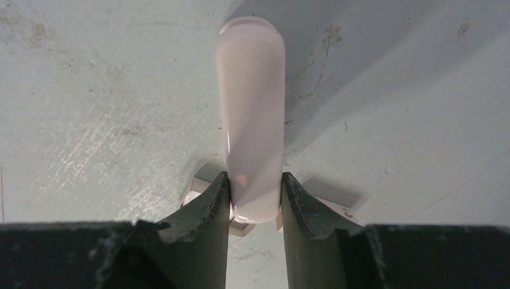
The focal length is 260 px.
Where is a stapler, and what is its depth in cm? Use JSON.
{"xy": [251, 108], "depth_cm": 10.8}
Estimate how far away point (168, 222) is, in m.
0.078
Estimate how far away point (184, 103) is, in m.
0.146
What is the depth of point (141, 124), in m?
0.151
